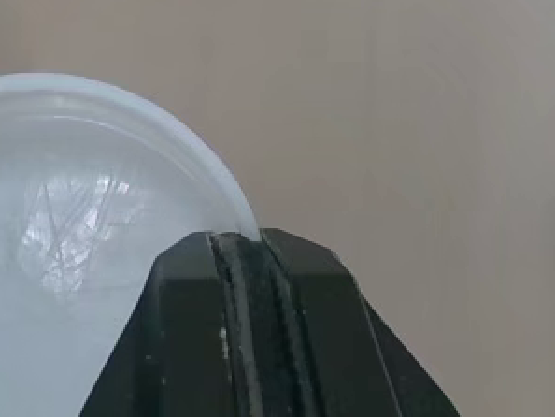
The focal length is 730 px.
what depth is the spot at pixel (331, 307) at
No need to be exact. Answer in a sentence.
The distance from the camera to the spot at pixel (331, 307) is 0.07 meters.
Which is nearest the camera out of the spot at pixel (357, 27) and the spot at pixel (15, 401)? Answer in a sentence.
Of the spot at pixel (357, 27) and the spot at pixel (15, 401), the lower depth value goes to the spot at pixel (15, 401).
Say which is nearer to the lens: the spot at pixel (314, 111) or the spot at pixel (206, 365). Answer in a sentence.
Of the spot at pixel (206, 365) and the spot at pixel (314, 111), the one nearer the lens is the spot at pixel (206, 365).
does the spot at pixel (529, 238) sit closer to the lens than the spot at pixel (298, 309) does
No.
